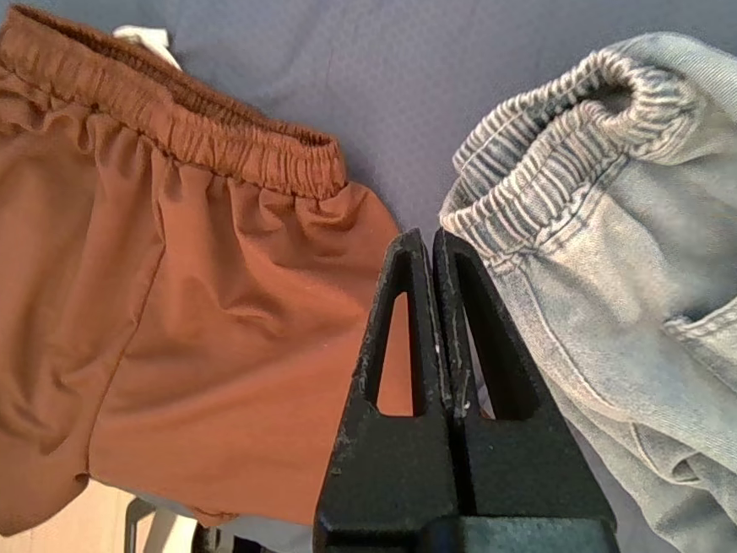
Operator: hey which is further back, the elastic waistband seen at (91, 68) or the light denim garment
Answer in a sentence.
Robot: Depth comparison of the elastic waistband seen at (91, 68) and the light denim garment: the farther is the elastic waistband.
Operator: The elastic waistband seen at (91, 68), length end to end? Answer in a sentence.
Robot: Lengthwise, the elastic waistband seen at (91, 68) comes in at around 10.5 in.
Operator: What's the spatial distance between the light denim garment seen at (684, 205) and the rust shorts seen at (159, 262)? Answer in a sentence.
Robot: Measured in 3D, the distance from the light denim garment seen at (684, 205) to the rust shorts seen at (159, 262) is 13.5 in.
